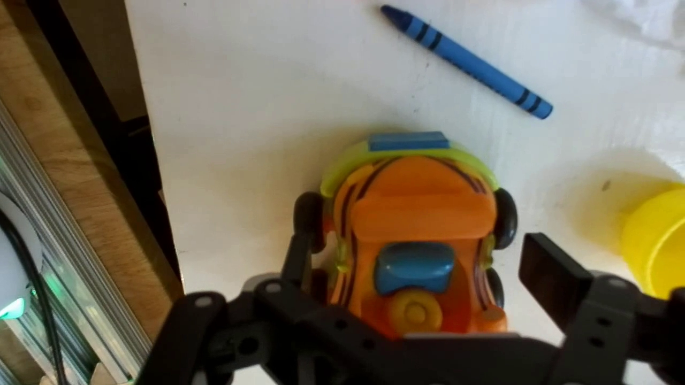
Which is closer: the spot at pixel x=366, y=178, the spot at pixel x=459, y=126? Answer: spot at pixel x=366, y=178
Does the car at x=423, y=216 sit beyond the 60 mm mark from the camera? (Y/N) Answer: Y.
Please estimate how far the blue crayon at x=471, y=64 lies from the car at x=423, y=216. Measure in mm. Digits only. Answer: 69
